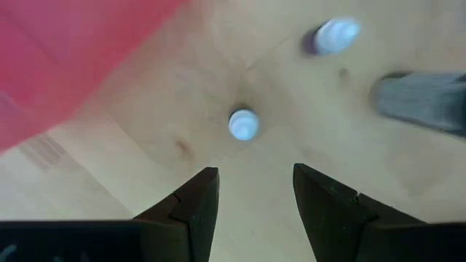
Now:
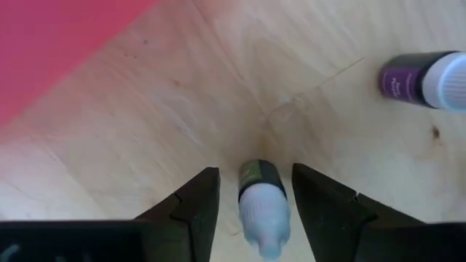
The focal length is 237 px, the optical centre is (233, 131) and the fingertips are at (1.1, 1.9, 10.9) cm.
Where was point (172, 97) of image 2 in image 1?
[182, 71]
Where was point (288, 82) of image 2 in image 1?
[251, 52]
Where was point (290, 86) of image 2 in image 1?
[252, 55]
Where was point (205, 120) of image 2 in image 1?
[204, 83]
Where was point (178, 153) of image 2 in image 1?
[191, 106]
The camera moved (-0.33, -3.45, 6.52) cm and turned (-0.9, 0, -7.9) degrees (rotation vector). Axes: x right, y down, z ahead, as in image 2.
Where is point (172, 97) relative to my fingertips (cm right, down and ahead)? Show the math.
Same point in image 1: (182, 71)
Lens distortion: small
With the camera's turn undone = (182, 71) rotated by (0.9, 0, 7.9) degrees = (191, 61)
Shift in y = 61 − 97 = -36 px
Pixels from centre = 61 − 131 = -70 px
Depth = (focal length × move down − pixels from centre × move ahead) ÷ shift = (237 × (-3.45) − (-70) × 6.52) ÷ (-36) = (-817.65 − (-456.4)) ÷ (-36) = -361.25 ÷ (-36) = 10.0 cm
Right of the camera = (x − centre x) × depth ÷ focal length = (172 − 233) × 10.0 ÷ 237 = -2.6 cm
Down from the camera = (y − centre y) × depth ÷ focal length = (97 − 131) × 10.0 ÷ 237 = -1.4 cm
From the fingertips = (right, down, depth) − fingertips = (-2.6, -1.4, 10.0) − (1.1, 1.9, 10.9) = (-3.7, -3.3, -0.9) cm
Would the fingertips close on that exact spot? no
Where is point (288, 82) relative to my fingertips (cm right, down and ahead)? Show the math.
Same point in image 1: (251, 52)
Lens distortion: small
With the camera's turn undone = (251, 52) rotated by (0.9, 0, 7.9) degrees = (262, 51)
Shift in y = 51 − 82 = -31 px
Pixels from centre = 51 − 131 = -80 px
Depth = (focal length × move down − pixels from centre × move ahead) ÷ shift = (237 × (-3.45) − (-80) × 6.52) ÷ (-31) = (-817.65 − (-521.6)) ÷ (-31) = -296.05 ÷ (-31) = 9.6 cm
Right of the camera = (x − centre x) × depth ÷ focal length = (288 − 233) × 9.6 ÷ 237 = 2.2 cm
Down from the camera = (y − centre y) × depth ÷ focal length = (82 − 131) × 9.6 ÷ 237 = -2.0 cm
From the fingertips = (right, down, depth) − fingertips = (2.2, -2.0, 9.6) − (1.1, 1.9, 10.9) = (1.1, -3.9, -1.3) cm
Would the fingertips close on that exact spot? no
